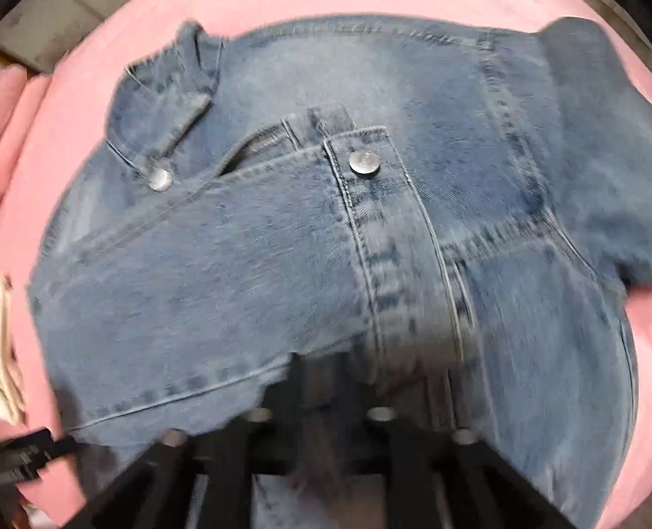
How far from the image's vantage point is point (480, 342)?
0.117 metres

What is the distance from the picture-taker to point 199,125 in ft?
0.578

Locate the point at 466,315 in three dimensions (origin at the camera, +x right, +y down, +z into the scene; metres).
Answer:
(0.069, 0.024, 0.122)

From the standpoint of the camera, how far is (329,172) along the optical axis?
148 mm

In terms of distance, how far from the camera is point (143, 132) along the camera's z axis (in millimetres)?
191

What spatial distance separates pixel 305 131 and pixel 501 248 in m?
0.130

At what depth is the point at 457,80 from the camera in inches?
5.54

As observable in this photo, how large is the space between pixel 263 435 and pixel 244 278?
0.101 meters

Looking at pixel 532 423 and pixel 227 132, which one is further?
pixel 227 132

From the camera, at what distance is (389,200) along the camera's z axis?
14.0 cm

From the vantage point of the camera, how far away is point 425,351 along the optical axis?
118mm

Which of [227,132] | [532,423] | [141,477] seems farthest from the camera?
[227,132]

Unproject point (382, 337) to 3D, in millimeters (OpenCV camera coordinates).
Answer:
(26, 34, 125)

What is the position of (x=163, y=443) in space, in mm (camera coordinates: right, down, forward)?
(-48, 51, 58)

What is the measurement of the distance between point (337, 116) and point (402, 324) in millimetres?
127

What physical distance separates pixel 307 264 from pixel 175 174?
12.1 centimetres

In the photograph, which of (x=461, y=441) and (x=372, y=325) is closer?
(x=461, y=441)

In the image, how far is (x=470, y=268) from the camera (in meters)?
0.126

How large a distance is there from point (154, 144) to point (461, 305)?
24.8cm

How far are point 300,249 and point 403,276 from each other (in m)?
0.055

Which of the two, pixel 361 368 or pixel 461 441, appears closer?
pixel 461 441

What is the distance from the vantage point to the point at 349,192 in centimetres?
14.4

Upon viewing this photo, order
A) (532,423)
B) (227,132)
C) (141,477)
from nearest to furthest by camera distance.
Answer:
(141,477), (532,423), (227,132)
